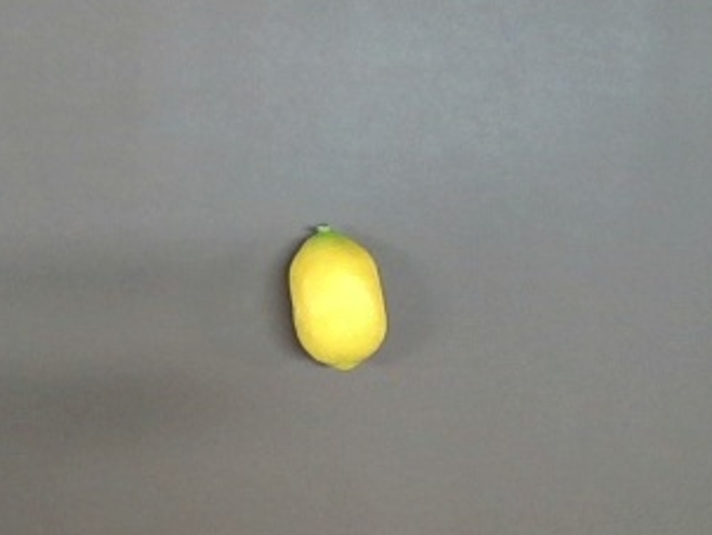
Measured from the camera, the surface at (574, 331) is 25 inches away.
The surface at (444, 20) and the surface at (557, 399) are 11 inches apart.
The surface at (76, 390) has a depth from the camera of 24 inches.
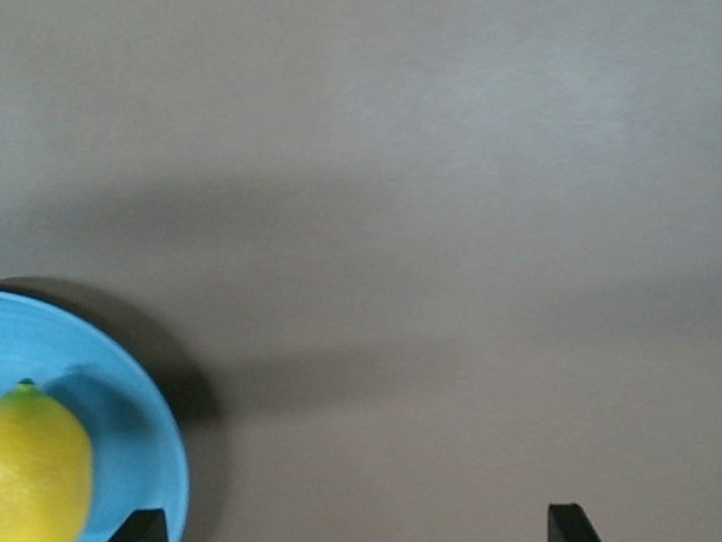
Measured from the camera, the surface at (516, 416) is 14 inches away.
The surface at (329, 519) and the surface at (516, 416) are 5 inches apart.
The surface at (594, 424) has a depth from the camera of 14 inches.
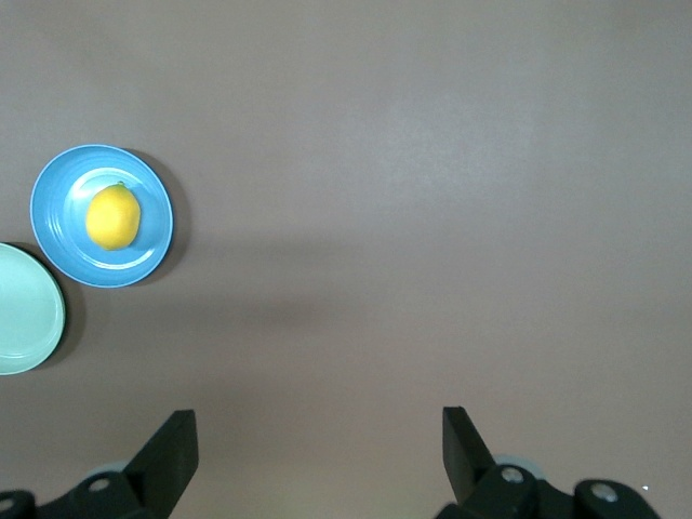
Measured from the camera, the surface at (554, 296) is 24 inches away.
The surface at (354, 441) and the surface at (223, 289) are 12 inches apart.
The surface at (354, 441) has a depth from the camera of 26 inches.
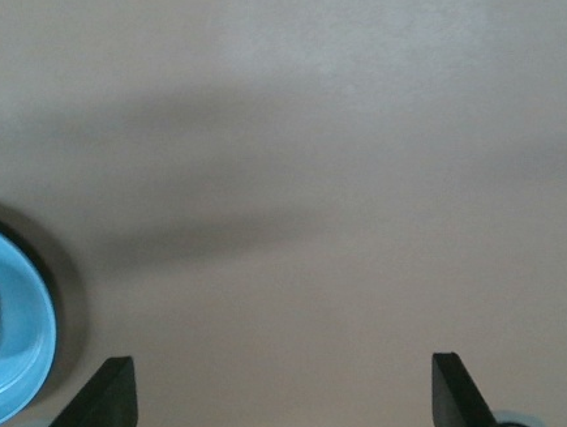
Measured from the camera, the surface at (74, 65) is 15 inches away.
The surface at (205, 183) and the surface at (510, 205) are 10 inches apart.
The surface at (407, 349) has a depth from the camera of 18 inches.
